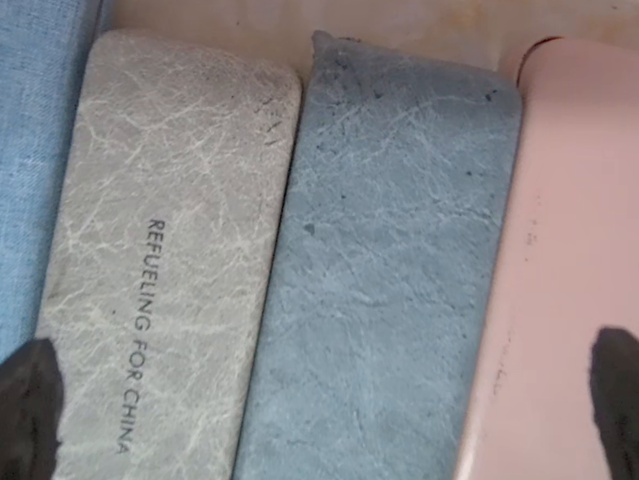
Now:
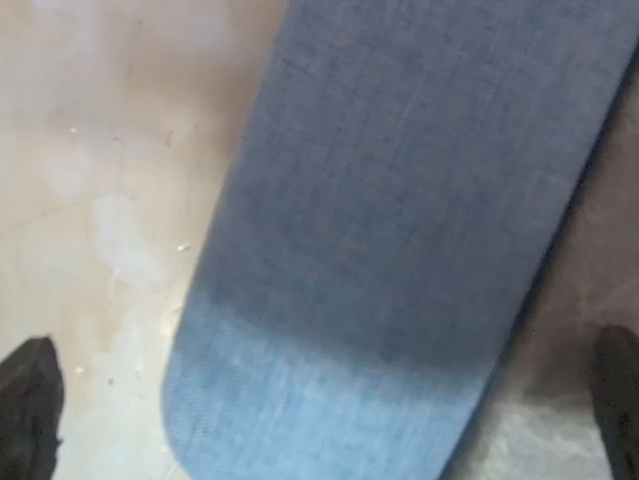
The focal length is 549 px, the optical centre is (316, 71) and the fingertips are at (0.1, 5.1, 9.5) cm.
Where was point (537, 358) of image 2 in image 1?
[52, 274]
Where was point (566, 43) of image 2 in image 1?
[17, 84]
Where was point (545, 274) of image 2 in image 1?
[54, 222]
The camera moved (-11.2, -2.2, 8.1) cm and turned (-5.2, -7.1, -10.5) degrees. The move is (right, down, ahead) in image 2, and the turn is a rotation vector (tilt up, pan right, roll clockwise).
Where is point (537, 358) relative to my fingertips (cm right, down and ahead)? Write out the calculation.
Same point in image 1: (52, 274)
Lens distortion: small
Corrected for the turn = (52, 274) rotated by (5.2, 7.1, 10.5) degrees = (111, 169)
Shift in x = 111 − 537 = -426 px
Pixels from centre = 111 − 316 = -205 px
Depth = (focal length × move right − pixels from centre × move ahead) / shift = (549 × (-11.2) − (-205) × 8.1) / (-426) = (-6148.8 − (-1660.5)) / (-426) = -4488.3 / (-426) = 10.5 cm
Right of the camera ≈ 4.2 cm
Down from the camera ≈ 5.1 cm
From the fingertips = (right, down, depth) − fingertips = (4.2, 5.1, 10.5) − (0.1, 5.1, 9.5) = (4.1, 0.0, 1.0) cm
Between the fingers? maybe
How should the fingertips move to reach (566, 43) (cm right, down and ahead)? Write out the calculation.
Same point in image 1: (17, 84)
Lens distortion: small
Corrected for the turn = (17, 84) rotated by (5.2, 7.1, 10.5) degrees = (105, -11)
Shift in x = 105 − 566 = -461 px
Pixels from centre = 105 − 316 = -211 px
Depth = (focal length × move right − pixels from centre × move ahead) / shift = (549 × (-11.2) − (-211) × 8.1) / (-461) = (-6148.8 − (-1709.1)) / (-461) = -4439.7 / (-461) = 9.6 cm
Right of the camera = (x − centre x) × depth / focal length = (566 − 316) × 9.6 / 549 = 4.4 cm
Down from the camera = (y − centre y) × depth / focal length = (43 − 71) × 9.6 / 549 = -0.5 cm
From the fingertips = (right, down, depth) − fingertips = (4.4, -0.5, 9.6) − (0.1, 5.1, 9.5) = (4.3, -5.6, 0.1) cm
Between the fingers? no
